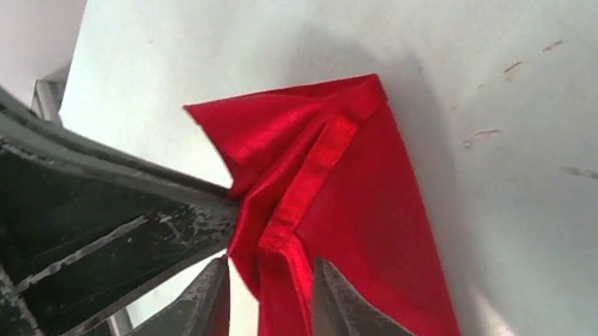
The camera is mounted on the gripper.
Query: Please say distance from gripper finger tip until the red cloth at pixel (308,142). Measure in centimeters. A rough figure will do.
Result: My estimate: 5 cm.
